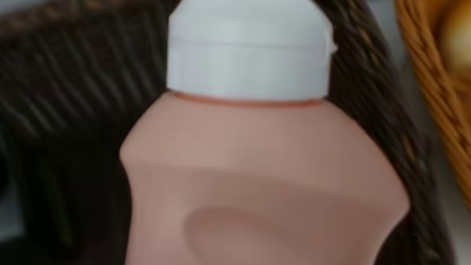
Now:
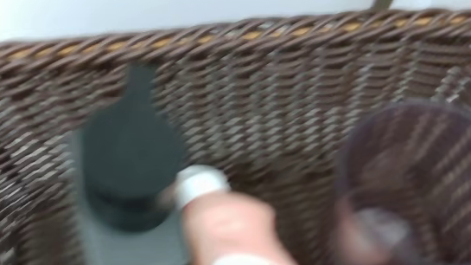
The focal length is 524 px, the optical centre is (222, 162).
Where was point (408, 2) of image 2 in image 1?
out of view
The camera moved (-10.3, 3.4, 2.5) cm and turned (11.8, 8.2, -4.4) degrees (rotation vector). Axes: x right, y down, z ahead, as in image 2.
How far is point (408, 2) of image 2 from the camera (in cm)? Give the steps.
Same point in image 1: out of view, so can't triangulate
Estimated depth ≈ 42.2 cm
